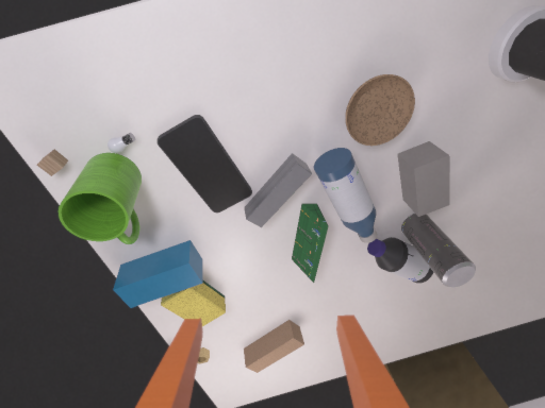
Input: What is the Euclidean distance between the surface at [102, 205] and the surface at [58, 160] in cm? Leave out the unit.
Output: 8
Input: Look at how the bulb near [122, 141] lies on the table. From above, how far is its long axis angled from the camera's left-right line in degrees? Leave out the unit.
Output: 25
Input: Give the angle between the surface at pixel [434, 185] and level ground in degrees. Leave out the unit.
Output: 0
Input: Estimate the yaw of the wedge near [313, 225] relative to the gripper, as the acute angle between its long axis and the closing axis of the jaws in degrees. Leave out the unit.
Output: 84
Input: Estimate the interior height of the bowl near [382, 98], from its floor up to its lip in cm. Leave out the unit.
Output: 2
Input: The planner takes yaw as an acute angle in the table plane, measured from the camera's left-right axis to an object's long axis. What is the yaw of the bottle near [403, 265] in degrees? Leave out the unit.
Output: 33
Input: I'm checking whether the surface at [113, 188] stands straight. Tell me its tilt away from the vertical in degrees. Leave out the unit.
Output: 0
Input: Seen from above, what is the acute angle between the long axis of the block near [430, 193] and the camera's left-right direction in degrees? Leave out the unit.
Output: 70
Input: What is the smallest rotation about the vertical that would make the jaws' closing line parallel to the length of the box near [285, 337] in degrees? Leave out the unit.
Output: 38
